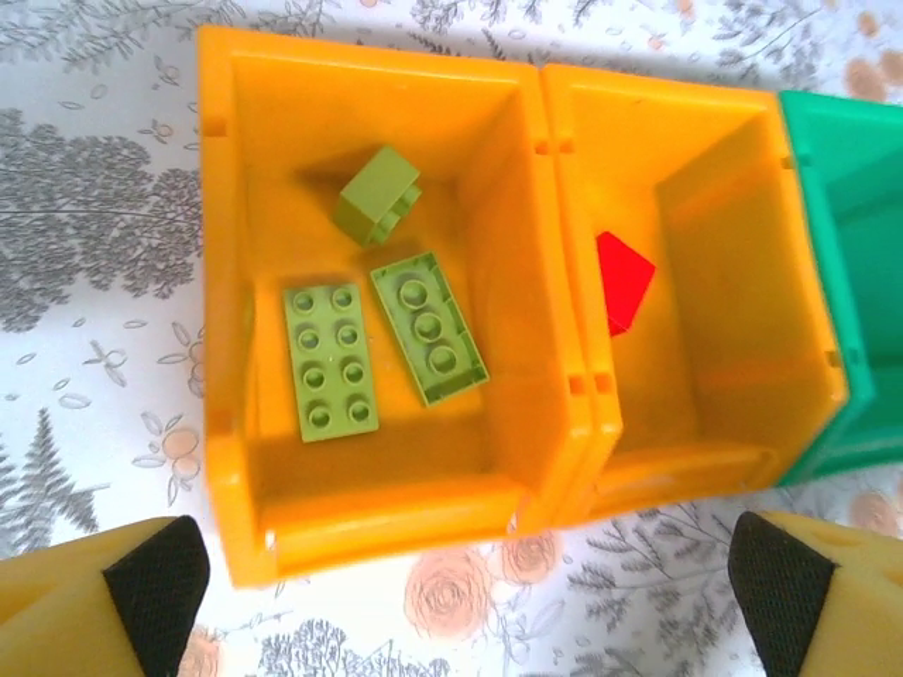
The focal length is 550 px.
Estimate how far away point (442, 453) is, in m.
0.25
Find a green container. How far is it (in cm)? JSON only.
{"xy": [848, 141], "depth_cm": 29.0}
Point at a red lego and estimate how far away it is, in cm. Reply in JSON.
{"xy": [628, 274], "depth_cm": 25.9}
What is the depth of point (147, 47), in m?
0.24
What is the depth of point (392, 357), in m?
0.25
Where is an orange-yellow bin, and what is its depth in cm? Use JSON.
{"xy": [728, 374], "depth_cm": 27.4}
